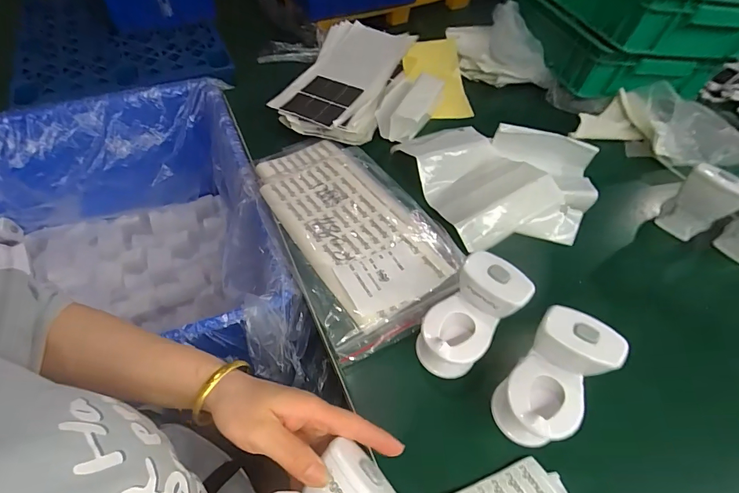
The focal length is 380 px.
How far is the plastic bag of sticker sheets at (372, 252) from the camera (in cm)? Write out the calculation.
Edges: (301, 142), (394, 342)
Actual size ≈ 29.2 cm
Size in the image = √((394 - 301)² + (342 - 142)²) = 221 px
Depth = focal length × actual size / size in the image = 380 × 29.2 / 221 = 50.2 cm
